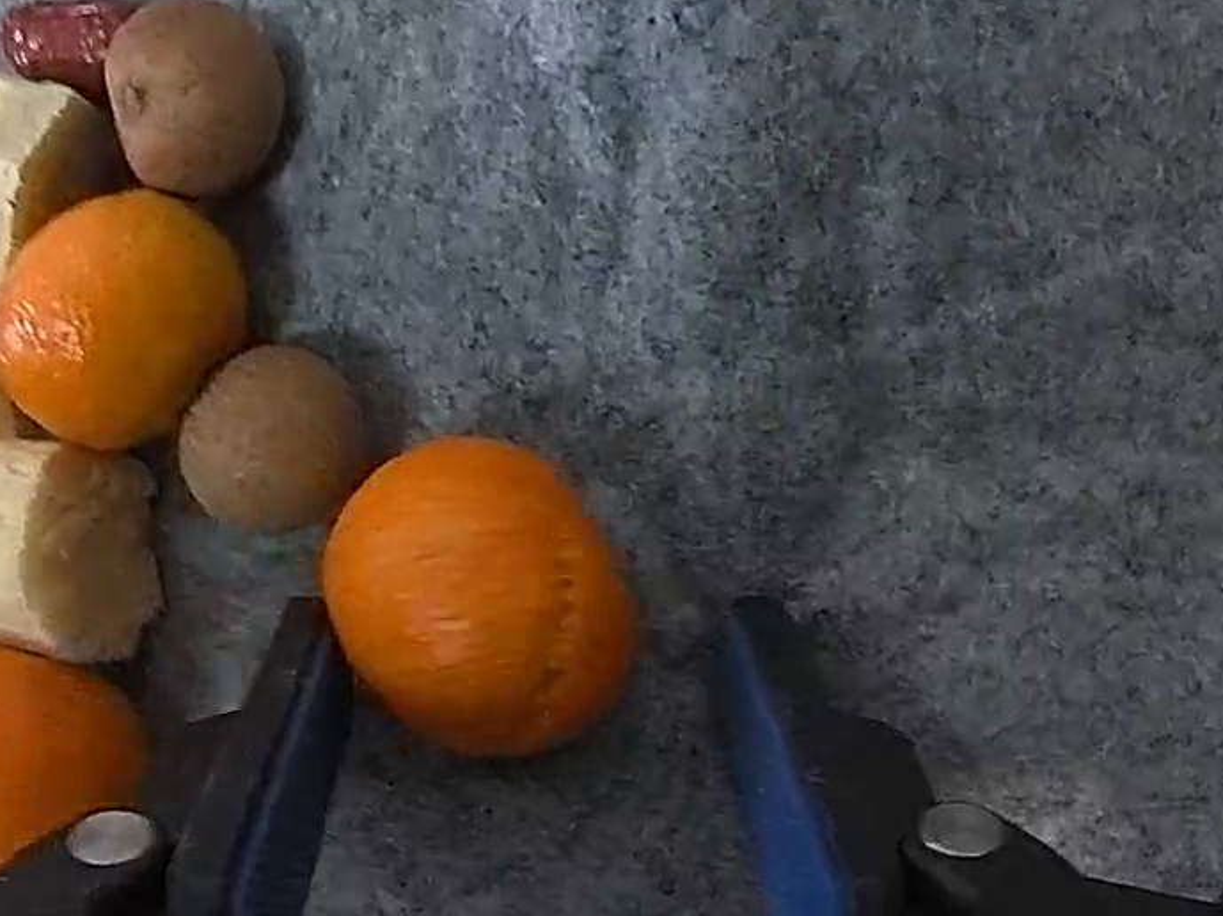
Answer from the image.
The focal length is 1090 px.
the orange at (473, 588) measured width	2.8cm
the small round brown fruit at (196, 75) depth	12.8cm
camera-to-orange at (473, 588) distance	10.2cm
